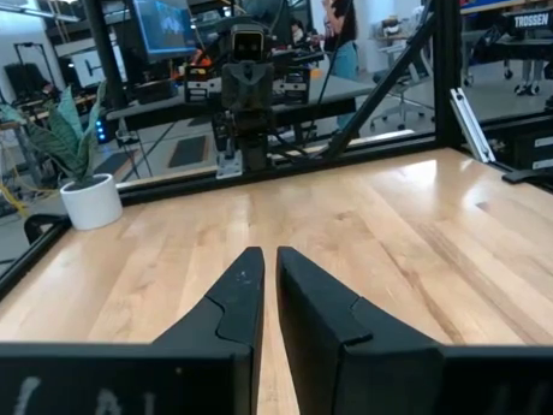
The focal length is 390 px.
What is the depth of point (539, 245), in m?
0.398
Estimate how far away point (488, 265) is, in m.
0.385
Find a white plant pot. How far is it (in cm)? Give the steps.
Pixel: (93, 203)
Endpoints: (66, 211), (118, 194)
Size in pixels = √((118 − 66)² + (211 − 194)²) = 55 px
Physical size ≈ 9.7 cm
Distance from the camera = focal length × physical size / size in pixels = 390 × 9.7 / 55 = 68.8 cm
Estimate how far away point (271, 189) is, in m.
0.724
